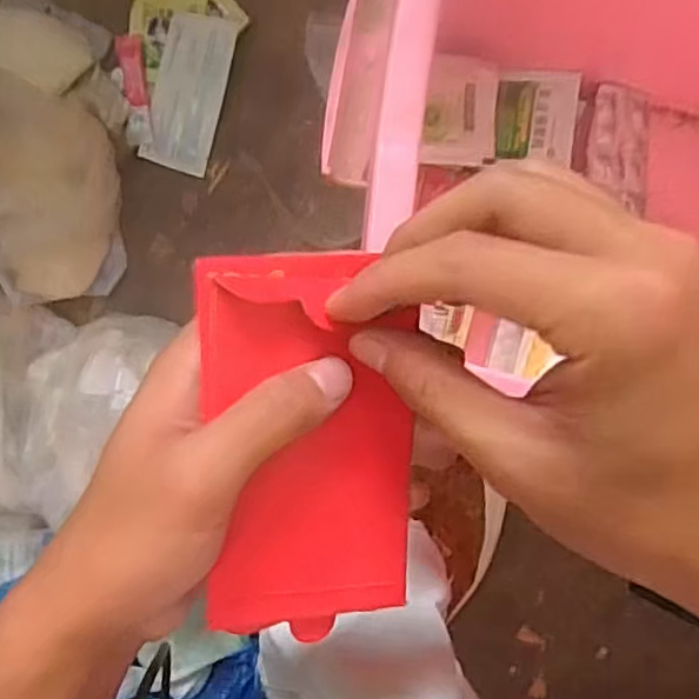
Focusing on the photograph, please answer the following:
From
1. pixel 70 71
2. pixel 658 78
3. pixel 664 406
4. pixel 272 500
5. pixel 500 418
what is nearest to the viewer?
pixel 664 406

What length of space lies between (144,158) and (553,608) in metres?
0.483

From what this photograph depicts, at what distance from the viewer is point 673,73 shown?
0.634 metres

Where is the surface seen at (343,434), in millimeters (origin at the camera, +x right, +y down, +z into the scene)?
(-3, 30, 256)

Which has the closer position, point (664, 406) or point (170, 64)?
point (664, 406)

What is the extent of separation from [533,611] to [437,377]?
446 millimetres

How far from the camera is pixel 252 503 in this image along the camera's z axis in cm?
24.2

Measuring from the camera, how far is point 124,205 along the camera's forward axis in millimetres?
578

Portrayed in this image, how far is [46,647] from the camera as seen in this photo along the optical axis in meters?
0.213

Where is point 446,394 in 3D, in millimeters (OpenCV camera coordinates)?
(27, 14, 225)

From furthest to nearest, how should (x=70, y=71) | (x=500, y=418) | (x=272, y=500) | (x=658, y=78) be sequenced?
1. (x=658, y=78)
2. (x=70, y=71)
3. (x=272, y=500)
4. (x=500, y=418)

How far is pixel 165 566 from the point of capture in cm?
21.2

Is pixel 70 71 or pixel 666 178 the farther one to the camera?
pixel 666 178

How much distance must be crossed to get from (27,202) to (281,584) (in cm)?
36.7

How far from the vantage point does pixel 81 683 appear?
0.222 meters

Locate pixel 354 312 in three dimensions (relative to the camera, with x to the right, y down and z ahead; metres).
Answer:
(0.001, -0.010, 0.231)

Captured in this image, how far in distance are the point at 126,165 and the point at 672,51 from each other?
41.3cm

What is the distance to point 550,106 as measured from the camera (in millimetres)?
609

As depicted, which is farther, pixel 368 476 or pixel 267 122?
pixel 267 122

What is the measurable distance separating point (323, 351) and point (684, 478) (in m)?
0.109

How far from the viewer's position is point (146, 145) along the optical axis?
585mm

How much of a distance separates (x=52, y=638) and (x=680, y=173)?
1.982 ft

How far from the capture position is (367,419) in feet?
0.854
